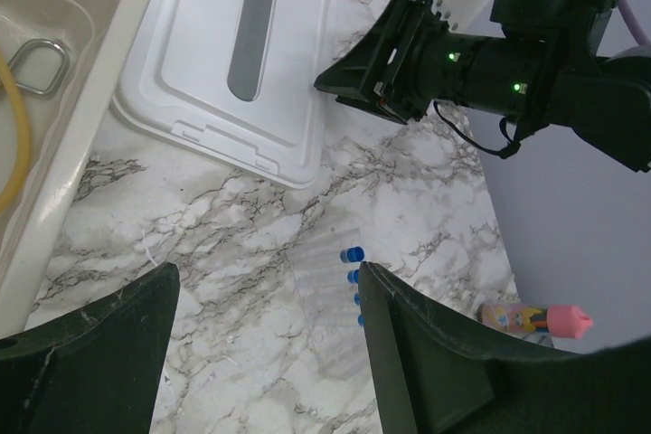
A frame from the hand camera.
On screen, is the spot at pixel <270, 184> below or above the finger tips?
Above
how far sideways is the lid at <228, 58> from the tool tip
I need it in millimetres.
Left by 49 millimeters
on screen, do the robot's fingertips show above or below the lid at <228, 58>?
Below
